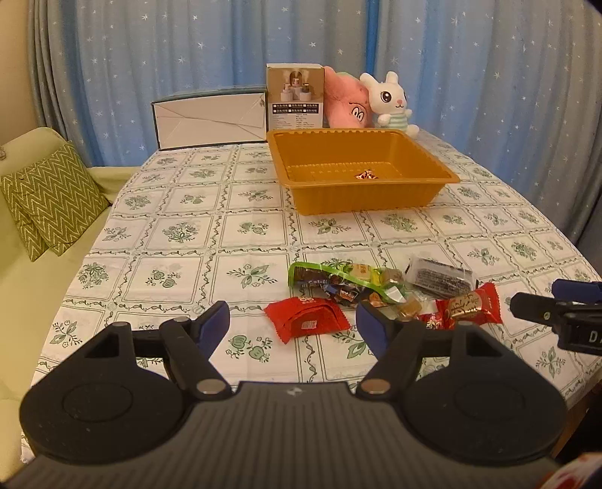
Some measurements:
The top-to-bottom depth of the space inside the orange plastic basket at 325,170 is 51 millimetres.
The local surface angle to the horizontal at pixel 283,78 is 86 degrees.
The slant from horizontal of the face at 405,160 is 77 degrees.
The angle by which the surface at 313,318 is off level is 69 degrees.
